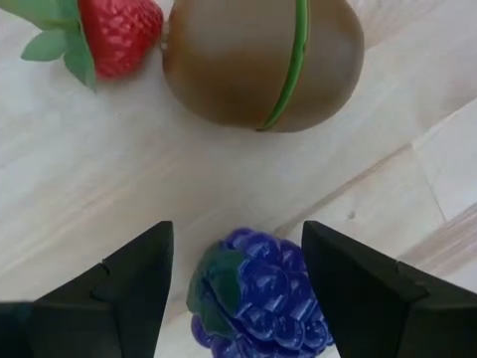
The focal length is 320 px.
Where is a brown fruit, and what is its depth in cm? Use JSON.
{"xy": [230, 59], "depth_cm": 8.9}
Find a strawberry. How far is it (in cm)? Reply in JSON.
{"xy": [101, 33], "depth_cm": 9.5}
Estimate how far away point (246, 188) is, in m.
0.137
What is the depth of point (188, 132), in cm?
13.0
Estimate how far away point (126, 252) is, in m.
0.080
